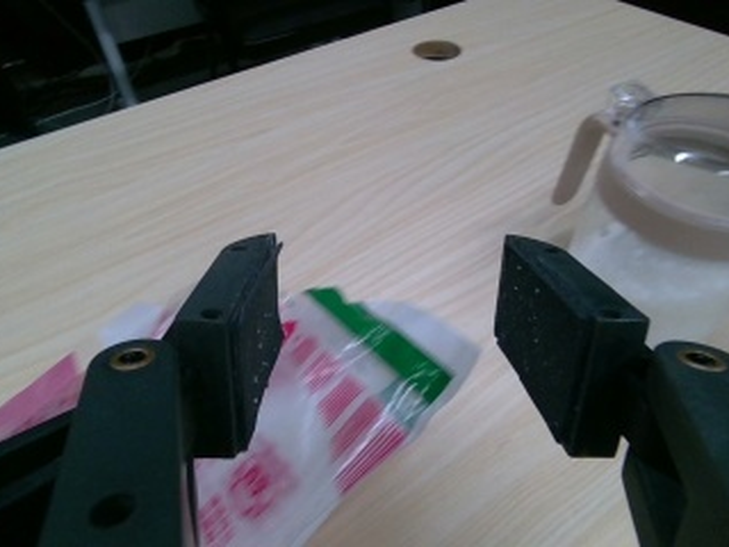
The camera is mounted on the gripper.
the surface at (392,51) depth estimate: 20 in
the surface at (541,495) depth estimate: 8 in
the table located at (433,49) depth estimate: 20 in
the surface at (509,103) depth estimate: 17 in
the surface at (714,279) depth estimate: 8 in
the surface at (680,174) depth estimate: 8 in
